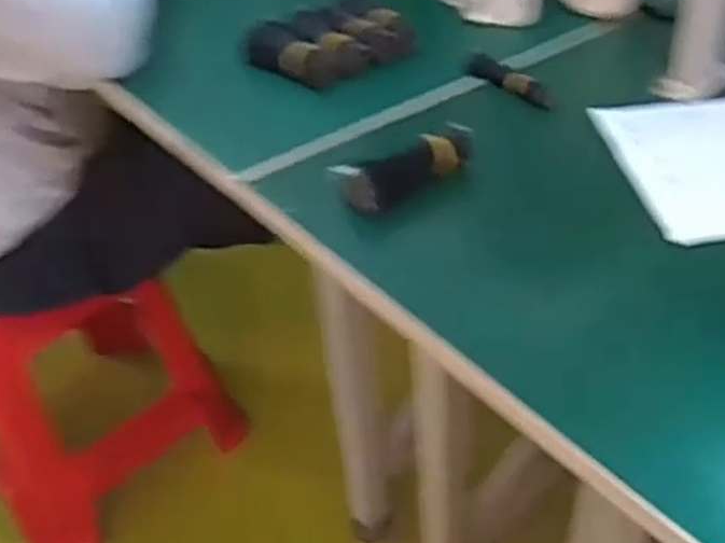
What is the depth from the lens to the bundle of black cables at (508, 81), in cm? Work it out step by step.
Opposite edges: (469, 59), (549, 100)
Physical size across the line of sight: about 9.0 cm
Size in the image = sqrt((549 - 469)^2 + (100 - 59)^2) = 90 px
Focal length: about 860 px
Depth = focal length * physical size / size in the image = 860 * 9.0 / 90 = 86.0 cm
